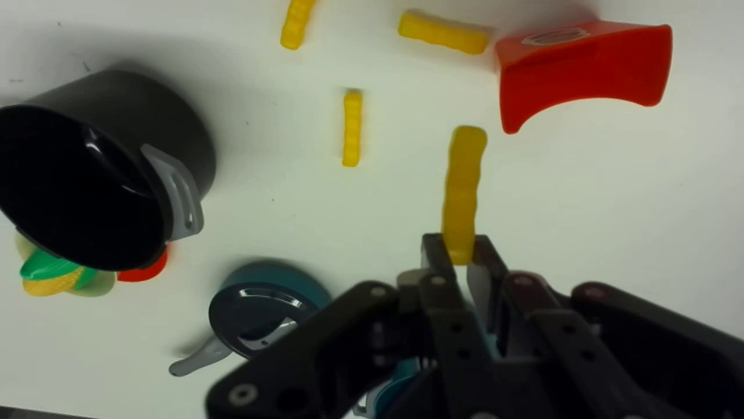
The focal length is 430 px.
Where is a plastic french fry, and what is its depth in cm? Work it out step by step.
Location: (430, 29)
Endpoints: (400, 22), (487, 45)
Size in pixels = √((487 - 400)² + (45 - 22)²) = 90 px
Real size ≈ 5.4 cm
Depth = focal length × real size / size in pixels = 430 × 5.4 / 90 = 25.8 cm
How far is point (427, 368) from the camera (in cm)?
9.7
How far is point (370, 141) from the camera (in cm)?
30.9
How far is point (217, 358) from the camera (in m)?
0.43
